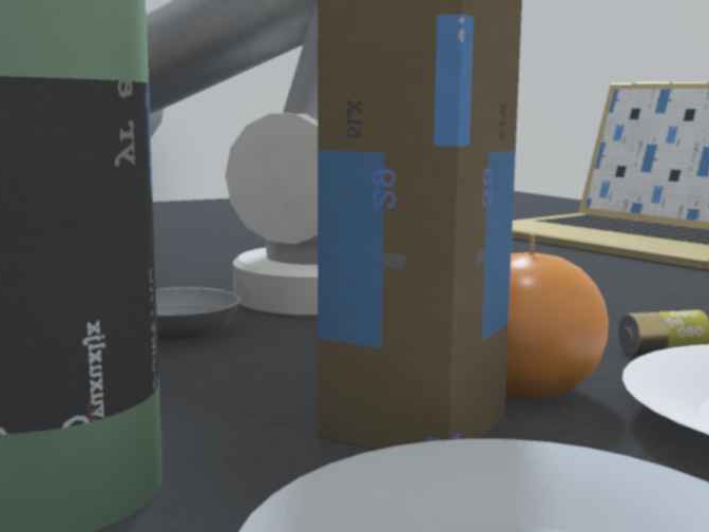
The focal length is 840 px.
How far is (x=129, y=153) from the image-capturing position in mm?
293

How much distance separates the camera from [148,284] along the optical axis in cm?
31.2

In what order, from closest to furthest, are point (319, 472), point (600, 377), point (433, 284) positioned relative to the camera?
1. point (319, 472)
2. point (433, 284)
3. point (600, 377)

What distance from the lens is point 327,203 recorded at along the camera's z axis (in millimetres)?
361

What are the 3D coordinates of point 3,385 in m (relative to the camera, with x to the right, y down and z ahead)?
(-0.114, 0.039, 0.279)

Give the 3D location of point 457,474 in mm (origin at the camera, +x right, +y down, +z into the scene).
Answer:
(38, 78, 312)

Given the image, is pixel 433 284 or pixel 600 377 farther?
pixel 600 377

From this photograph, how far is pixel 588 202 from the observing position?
1.13 metres

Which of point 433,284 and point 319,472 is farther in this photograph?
point 433,284

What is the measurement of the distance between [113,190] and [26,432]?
0.278ft

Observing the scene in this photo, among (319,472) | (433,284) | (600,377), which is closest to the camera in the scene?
(319,472)

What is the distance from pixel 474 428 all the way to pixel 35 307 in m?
0.19

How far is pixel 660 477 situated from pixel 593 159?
2.943ft

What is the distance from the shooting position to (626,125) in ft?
3.64

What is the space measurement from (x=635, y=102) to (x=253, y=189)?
27.27 inches

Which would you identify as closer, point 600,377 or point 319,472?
point 319,472

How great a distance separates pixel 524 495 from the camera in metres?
0.30

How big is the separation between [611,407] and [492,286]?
0.343 feet

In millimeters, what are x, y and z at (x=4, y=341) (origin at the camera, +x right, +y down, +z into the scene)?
(-113, 24, 276)

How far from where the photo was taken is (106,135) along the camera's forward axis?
28.3cm

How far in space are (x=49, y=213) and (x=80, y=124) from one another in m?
0.03

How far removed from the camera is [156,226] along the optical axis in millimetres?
1055

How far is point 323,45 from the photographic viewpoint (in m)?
0.35
